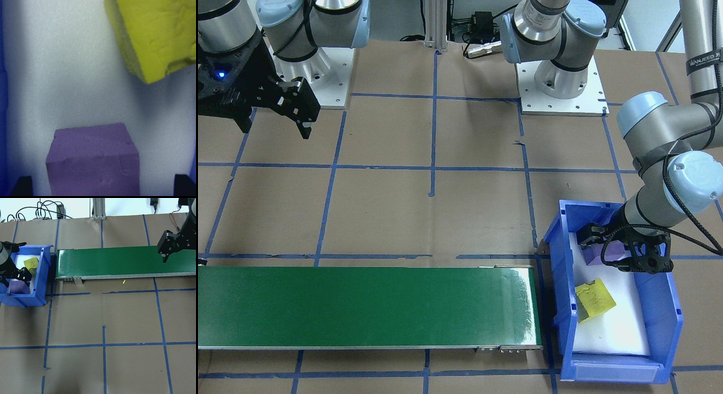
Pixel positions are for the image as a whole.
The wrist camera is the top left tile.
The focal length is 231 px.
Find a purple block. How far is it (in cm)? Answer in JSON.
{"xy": [95, 172], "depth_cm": 15.0}
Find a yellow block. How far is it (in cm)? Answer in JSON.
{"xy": [171, 25], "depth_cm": 12.8}
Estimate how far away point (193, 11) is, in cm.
12.7
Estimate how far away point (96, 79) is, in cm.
19.1
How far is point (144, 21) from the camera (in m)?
0.128
